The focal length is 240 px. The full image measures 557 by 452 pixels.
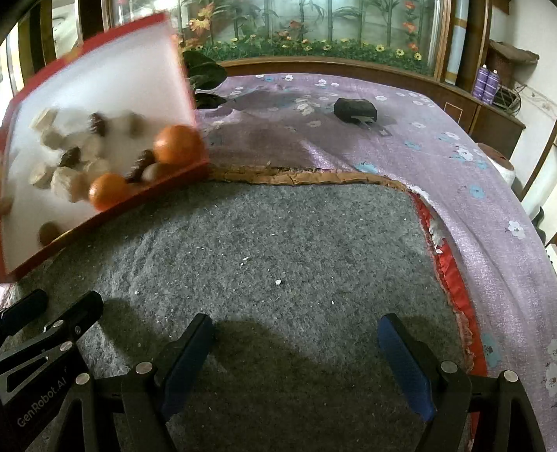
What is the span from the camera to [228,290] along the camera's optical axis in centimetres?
12.6

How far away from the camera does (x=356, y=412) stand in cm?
7.7

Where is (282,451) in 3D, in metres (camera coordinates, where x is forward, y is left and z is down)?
(0.067, 0.000, 0.093)

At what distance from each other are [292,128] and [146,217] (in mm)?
193

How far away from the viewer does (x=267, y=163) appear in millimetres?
206

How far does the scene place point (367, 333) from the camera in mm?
103

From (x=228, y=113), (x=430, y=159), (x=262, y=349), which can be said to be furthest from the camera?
(x=228, y=113)

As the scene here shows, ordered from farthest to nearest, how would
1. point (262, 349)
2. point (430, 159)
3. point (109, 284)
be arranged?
point (430, 159) → point (109, 284) → point (262, 349)

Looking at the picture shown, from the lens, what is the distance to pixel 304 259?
136 mm

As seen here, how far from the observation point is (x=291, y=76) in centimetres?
48.6

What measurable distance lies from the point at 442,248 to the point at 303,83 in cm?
46.1

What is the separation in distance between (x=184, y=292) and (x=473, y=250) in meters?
0.195

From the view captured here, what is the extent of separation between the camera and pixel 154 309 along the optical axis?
11.9 centimetres

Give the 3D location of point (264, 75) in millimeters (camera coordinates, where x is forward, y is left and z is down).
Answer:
(503, 40, -368)

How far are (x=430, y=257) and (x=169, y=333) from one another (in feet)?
0.522

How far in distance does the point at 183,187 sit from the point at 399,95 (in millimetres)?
463

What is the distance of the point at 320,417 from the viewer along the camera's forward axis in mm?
77

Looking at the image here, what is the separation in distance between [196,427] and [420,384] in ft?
0.314

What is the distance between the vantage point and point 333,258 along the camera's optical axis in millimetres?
135

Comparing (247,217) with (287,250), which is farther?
(247,217)

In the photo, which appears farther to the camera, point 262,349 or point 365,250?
point 365,250

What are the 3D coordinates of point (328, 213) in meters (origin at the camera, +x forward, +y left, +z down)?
(0.160, -0.033, -0.008)
